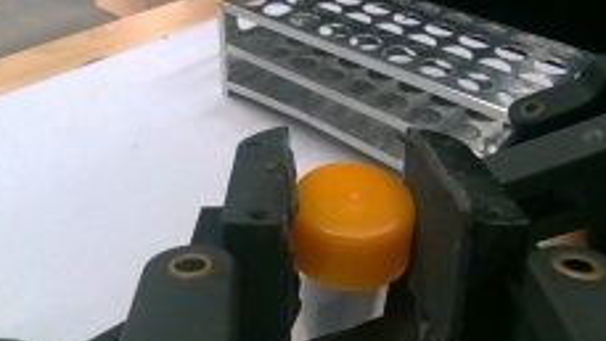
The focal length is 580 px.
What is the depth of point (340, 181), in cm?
9.8
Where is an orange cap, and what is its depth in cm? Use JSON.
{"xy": [353, 226], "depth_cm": 10.2}
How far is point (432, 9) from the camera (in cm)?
38.0
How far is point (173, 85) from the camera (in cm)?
43.6
